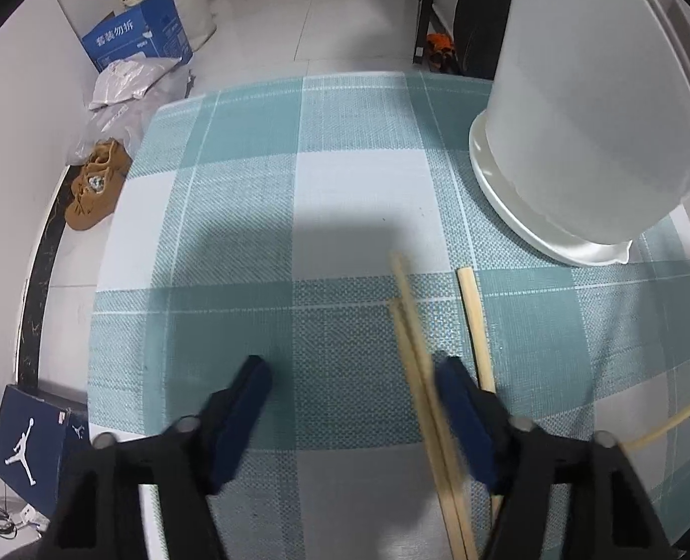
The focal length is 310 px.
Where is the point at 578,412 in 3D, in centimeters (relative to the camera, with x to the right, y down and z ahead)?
(11.1, 6.3, 10.6)

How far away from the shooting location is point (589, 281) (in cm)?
12.9

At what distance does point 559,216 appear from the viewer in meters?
0.11

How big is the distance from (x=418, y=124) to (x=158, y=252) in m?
0.16

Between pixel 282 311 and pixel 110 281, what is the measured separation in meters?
0.10

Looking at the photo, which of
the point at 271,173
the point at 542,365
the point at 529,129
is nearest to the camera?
the point at 529,129

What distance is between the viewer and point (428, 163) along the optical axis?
0.509ft

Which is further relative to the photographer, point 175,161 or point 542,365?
point 175,161

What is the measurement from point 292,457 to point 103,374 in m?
0.11

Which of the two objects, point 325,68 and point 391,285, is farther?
point 325,68

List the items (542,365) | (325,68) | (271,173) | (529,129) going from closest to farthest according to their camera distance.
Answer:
(529,129) → (542,365) → (271,173) → (325,68)

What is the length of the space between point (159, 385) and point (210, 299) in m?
0.05

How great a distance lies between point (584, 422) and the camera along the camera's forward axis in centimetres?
10.4

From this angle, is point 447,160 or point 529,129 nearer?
point 529,129

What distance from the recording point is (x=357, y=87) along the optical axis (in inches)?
7.03

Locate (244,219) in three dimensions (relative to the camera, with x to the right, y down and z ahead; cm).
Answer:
(-5.0, -3.0, 14.6)

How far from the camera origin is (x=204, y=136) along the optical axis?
0.17 meters

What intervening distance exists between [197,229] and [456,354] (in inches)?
5.39

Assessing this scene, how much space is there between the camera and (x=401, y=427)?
0.11 m

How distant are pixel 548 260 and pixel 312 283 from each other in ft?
0.39

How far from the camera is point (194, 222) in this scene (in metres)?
0.15

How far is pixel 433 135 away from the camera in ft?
0.53

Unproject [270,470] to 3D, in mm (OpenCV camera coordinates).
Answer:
(-31, 77, 106)
